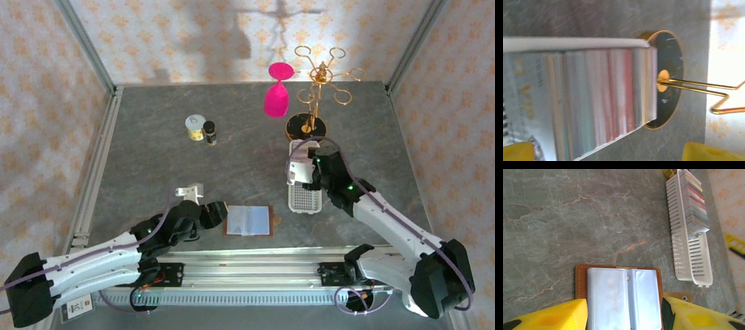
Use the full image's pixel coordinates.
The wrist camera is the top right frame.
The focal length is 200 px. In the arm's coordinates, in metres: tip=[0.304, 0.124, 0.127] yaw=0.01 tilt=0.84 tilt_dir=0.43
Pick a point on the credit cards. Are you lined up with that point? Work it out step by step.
Credit cards: pixel (591, 103)
Spot straight below the gripper: (542, 118)
Error right in the picture: about 0.041 m
Error up in the picture: about 0.003 m
Picture right, in the arm's axes = (cos(yaw), sin(yaw)) = (cos(0.01), sin(0.01)) = (1.000, 0.010)
Picture up, in the arm's axes = (-sin(yaw), cos(yaw)) = (-0.010, 1.000)
Move = error right * picture right + error up * picture up = 0.041 * (1.000, 0.010) + 0.003 * (-0.010, 1.000) = (0.041, 0.003) m
New position = tip + move = (0.304, 0.124) + (0.041, 0.003) = (0.345, 0.127) m
Distance to move = sqrt(0.041^2 + 0.003^2) = 0.041 m
Lined up (within 0.02 m)? 0.041 >= 0.02, so no
